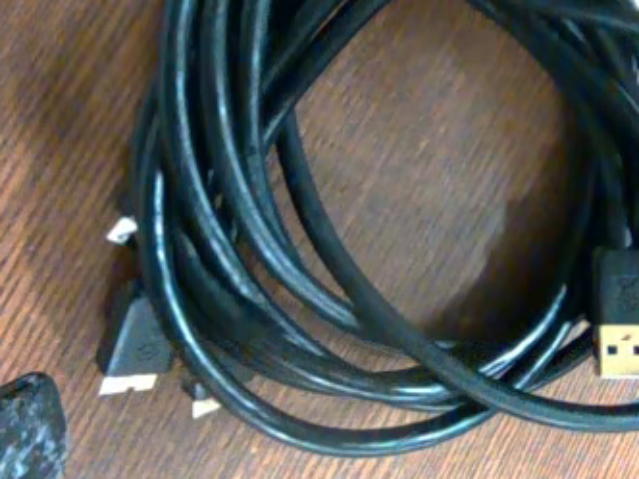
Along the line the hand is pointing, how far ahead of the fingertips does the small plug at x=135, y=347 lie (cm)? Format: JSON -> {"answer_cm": 3.3}
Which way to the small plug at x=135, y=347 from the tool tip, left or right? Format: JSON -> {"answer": "left"}
